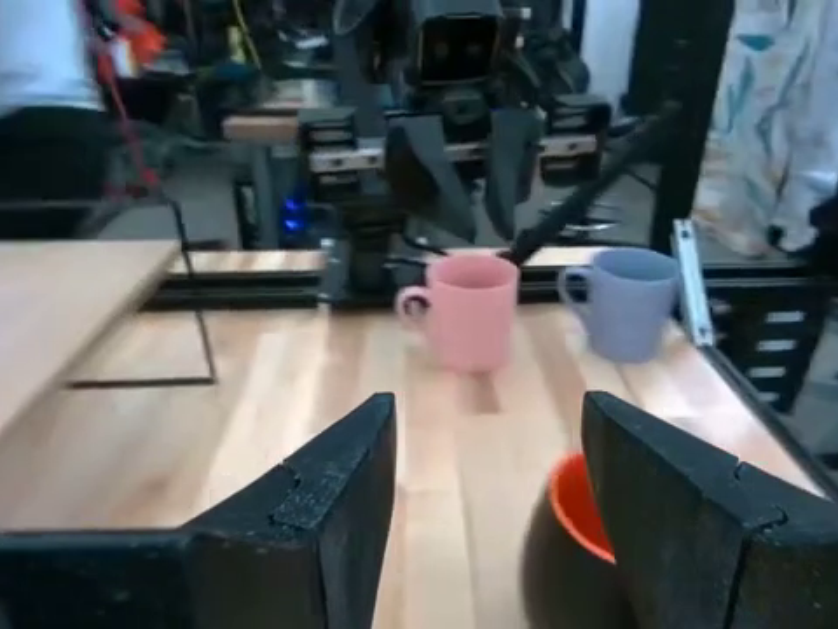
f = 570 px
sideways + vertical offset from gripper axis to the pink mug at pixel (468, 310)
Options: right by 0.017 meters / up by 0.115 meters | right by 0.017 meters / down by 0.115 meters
right by 0.017 meters / down by 0.115 meters
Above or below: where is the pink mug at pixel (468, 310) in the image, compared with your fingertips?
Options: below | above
above
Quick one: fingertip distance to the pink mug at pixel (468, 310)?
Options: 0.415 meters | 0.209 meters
0.415 meters
